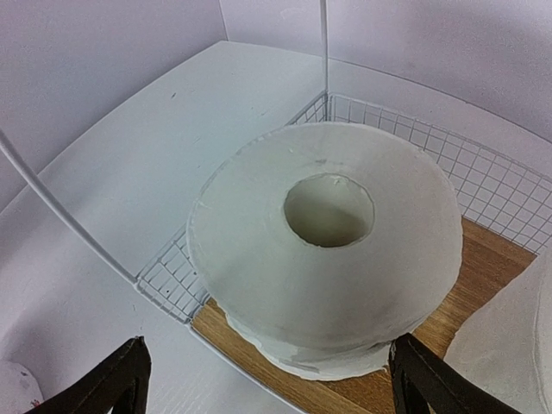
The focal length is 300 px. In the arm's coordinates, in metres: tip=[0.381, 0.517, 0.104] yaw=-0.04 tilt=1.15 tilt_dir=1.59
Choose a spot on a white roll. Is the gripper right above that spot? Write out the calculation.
White roll: at (324, 232)
Spot straight below the gripper: (288, 381)
Offset right in the picture ≈ 0.025 m
Offset up in the picture ≈ 0.048 m
Picture right, in the arm's axes = (cos(yaw), sin(yaw)) = (cos(-0.04), sin(-0.04)) = (0.999, -0.040)
Picture up, in the arm's axes = (-sin(yaw), cos(yaw)) = (0.040, 0.999)
Move = offset right × picture right + offset up × picture up = 0.025 × (0.999, -0.040) + 0.048 × (0.040, 0.999) = (0.027, 0.047) m
Goal = tip + move = (0.381, 0.517) + (0.027, 0.047) = (0.408, 0.564) m
Distance to move = √(0.027² + 0.047²) = 0.054 m
Lined up (within 0.02 m)? 0.054 ≥ 0.02, so no
